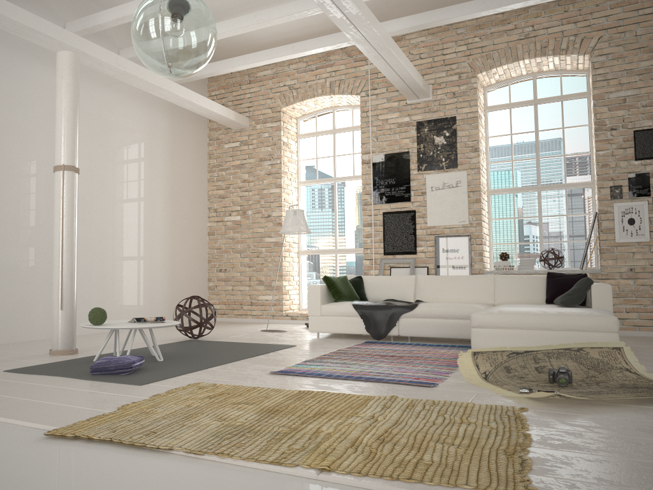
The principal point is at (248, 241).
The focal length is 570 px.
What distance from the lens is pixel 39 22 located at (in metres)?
6.29

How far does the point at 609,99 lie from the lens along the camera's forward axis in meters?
7.49

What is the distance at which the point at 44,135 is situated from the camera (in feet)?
24.3

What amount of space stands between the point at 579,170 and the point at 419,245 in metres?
2.49

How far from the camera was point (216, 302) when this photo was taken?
10.4 metres

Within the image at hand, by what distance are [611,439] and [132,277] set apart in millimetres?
7090

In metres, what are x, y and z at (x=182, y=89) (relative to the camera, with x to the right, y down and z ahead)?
(-0.99, -2.29, 8.56)

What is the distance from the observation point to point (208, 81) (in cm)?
1078

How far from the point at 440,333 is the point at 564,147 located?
3981 mm

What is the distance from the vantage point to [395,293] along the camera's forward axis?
24.3ft

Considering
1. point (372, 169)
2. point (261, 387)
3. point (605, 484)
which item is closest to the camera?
point (605, 484)

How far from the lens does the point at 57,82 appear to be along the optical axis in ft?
19.3

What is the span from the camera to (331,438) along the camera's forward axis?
2.60m

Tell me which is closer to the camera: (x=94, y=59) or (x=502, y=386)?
(x=502, y=386)

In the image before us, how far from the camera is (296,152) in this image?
10.5 meters

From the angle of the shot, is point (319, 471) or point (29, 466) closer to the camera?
point (319, 471)

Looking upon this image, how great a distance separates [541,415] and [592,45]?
6.56m

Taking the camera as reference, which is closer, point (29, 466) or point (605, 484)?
point (605, 484)

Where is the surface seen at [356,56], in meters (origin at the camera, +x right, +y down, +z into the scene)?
(1.77, -3.04, 9.33)

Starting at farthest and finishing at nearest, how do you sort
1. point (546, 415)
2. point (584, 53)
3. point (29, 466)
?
point (584, 53), point (546, 415), point (29, 466)

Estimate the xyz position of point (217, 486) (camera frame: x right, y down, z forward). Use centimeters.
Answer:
(-11, 89, 208)

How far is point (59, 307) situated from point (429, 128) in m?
6.00

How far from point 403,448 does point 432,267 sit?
6.44 meters
